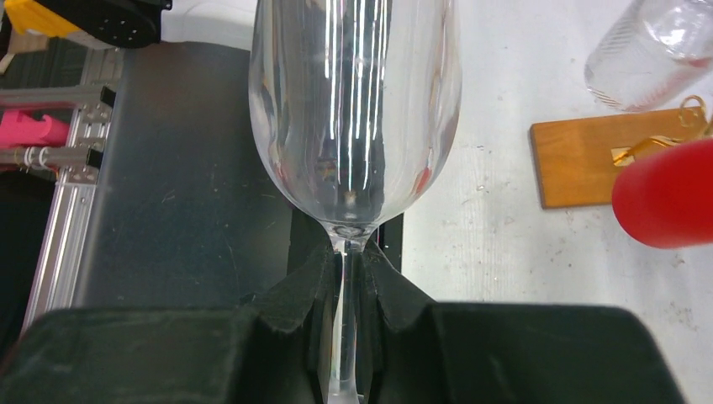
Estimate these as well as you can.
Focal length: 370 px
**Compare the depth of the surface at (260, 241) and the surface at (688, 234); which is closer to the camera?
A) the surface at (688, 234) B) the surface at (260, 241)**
A

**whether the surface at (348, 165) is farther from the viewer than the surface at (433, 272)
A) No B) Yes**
A

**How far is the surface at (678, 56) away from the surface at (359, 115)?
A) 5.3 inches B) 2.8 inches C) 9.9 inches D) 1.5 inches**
C

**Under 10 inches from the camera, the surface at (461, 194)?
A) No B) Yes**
A

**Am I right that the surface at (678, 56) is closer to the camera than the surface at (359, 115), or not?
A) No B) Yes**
A

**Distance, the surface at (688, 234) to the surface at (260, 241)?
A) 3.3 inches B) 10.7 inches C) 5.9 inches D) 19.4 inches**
D

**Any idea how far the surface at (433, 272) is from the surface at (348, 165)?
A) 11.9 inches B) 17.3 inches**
B

